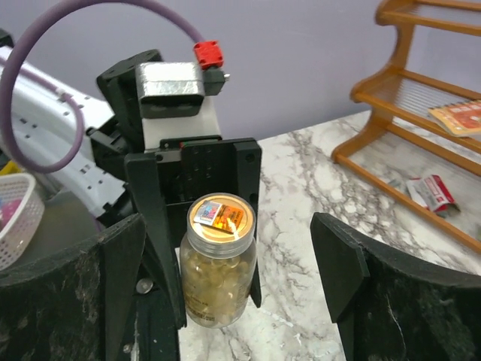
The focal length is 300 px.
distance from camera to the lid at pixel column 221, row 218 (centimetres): 17
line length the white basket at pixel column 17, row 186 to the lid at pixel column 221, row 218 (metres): 0.75
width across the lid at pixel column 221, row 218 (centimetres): 4
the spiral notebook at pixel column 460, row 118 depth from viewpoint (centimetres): 46
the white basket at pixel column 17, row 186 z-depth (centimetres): 70
